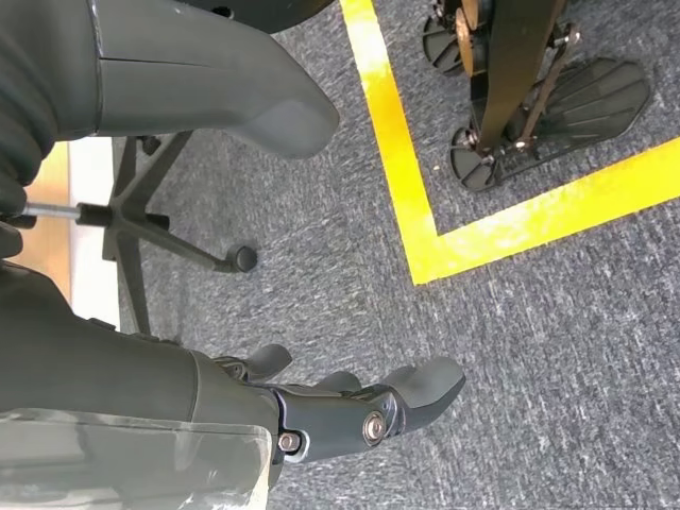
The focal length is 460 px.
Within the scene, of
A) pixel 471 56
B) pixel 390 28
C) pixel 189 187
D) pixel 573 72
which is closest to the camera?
pixel 471 56

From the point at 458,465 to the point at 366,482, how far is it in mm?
193

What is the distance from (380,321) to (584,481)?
1.213 feet

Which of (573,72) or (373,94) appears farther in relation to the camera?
(373,94)

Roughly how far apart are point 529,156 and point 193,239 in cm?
89.6

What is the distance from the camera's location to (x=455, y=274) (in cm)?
70.4

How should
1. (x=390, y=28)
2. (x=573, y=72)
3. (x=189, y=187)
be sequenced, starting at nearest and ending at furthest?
(x=573, y=72)
(x=390, y=28)
(x=189, y=187)

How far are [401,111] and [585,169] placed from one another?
0.33 m

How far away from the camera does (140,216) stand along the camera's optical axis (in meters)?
1.14

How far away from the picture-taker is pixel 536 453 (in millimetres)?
605

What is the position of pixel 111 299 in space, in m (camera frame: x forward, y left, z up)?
(1.529, 0.772, -0.149)

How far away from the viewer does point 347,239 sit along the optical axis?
0.86 metres

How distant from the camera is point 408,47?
789 mm

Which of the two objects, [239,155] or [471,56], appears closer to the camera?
[471,56]

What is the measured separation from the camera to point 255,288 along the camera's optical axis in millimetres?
1038

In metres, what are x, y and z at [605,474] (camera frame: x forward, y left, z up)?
(0.549, -0.322, -0.267)

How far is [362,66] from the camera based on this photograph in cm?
85.7

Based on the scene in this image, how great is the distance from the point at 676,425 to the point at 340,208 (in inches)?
23.48

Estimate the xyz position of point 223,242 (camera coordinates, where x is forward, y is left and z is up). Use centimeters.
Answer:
(113.7, 28.9, 3.0)

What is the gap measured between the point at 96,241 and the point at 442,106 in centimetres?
129.7

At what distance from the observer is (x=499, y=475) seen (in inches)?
24.98

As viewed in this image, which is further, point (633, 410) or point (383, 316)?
point (383, 316)

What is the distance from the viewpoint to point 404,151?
785 mm
